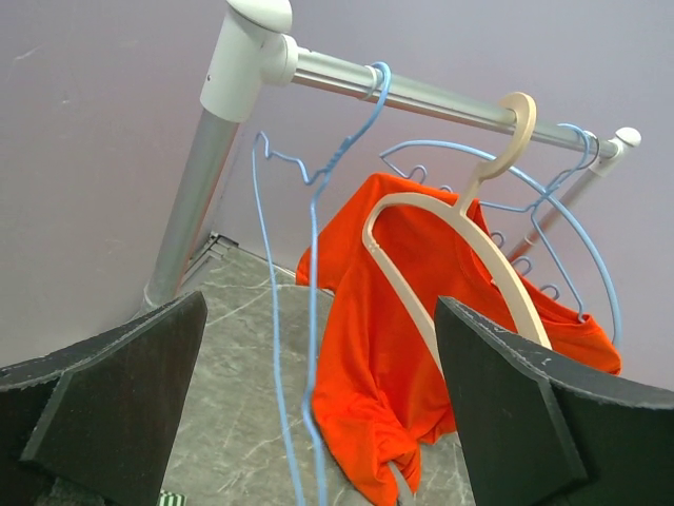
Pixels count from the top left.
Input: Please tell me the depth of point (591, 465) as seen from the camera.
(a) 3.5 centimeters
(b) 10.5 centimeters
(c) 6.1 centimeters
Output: c
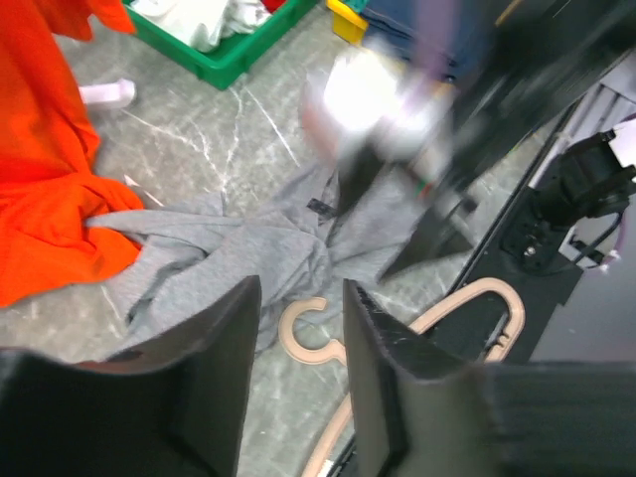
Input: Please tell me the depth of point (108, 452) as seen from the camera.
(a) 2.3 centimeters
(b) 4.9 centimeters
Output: b
